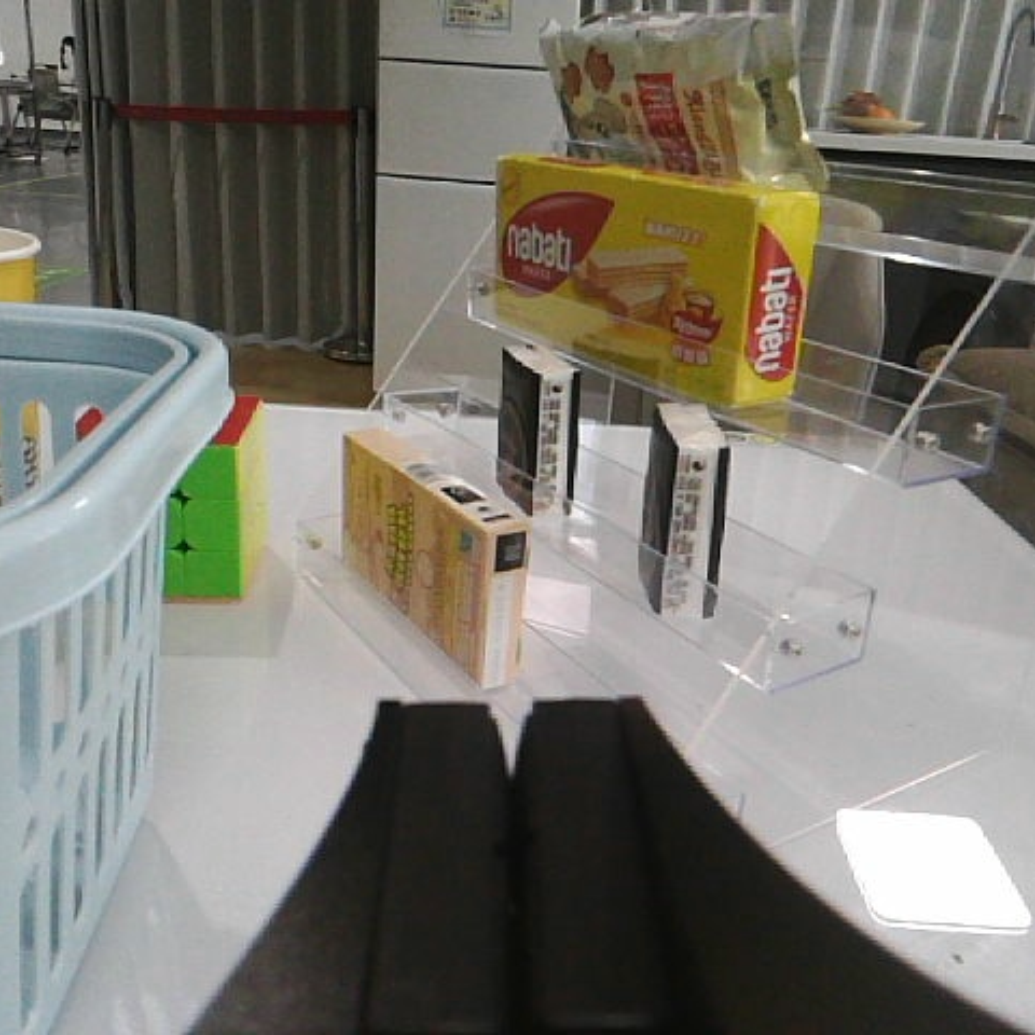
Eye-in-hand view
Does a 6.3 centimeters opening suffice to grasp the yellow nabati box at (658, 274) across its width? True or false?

False.

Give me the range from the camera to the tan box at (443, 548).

50.6 centimeters.

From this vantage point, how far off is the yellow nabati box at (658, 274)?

48.3 centimeters.

